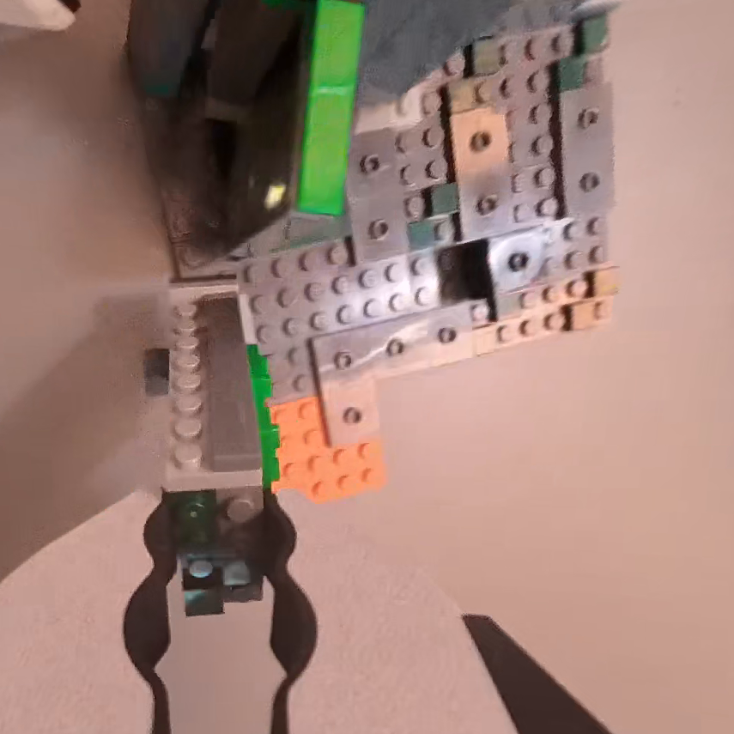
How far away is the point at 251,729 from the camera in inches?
8.19

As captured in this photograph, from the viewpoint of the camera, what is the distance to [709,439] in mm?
268

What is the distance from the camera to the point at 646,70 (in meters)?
0.247

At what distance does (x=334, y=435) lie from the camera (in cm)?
20.9

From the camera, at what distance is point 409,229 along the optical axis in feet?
0.716

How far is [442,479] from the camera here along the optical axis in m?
0.228
